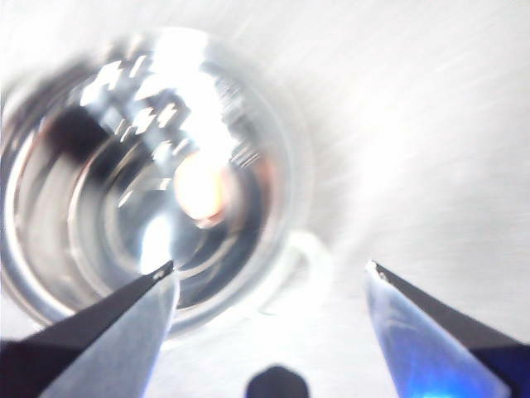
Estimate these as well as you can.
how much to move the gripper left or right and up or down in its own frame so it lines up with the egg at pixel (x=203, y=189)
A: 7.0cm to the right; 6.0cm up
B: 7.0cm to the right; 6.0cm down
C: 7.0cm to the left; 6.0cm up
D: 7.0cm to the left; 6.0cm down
D
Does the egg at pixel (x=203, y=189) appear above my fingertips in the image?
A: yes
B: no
A
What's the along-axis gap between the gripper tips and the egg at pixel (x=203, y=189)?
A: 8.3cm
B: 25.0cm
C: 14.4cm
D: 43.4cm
B
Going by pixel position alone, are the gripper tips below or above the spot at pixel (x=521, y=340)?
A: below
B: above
B
